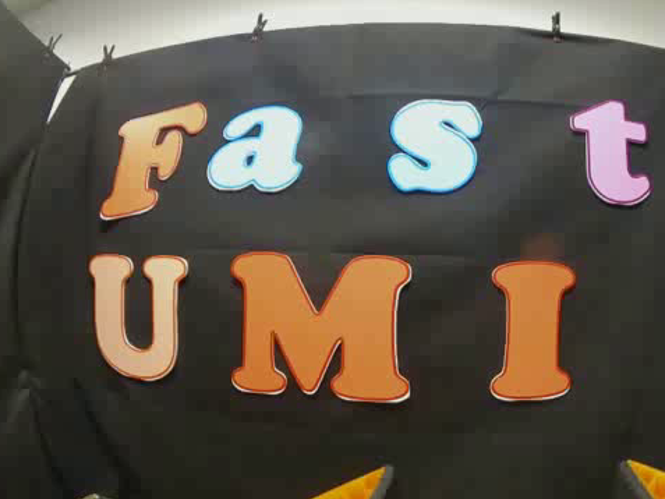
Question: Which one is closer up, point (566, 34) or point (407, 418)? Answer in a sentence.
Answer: Checking point (566, 34) against point (407, 418), the one with less depth is point (407, 418).

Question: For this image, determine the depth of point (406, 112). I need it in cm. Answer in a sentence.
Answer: By my estimate, point (406, 112) is 87.8 cm from the camera.

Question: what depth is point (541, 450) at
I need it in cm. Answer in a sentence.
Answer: The camera is separated from point (541, 450) by 67.8 cm.

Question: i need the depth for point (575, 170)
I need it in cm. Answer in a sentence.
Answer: Relative to the camera, point (575, 170) sits at a depth of 78.4 cm.

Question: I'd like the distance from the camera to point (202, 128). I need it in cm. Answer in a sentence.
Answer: The image puts point (202, 128) at a depth of 98.8 cm.

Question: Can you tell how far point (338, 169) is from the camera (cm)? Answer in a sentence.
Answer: Point (338, 169) lies at roughly 87.9 cm from the camera.

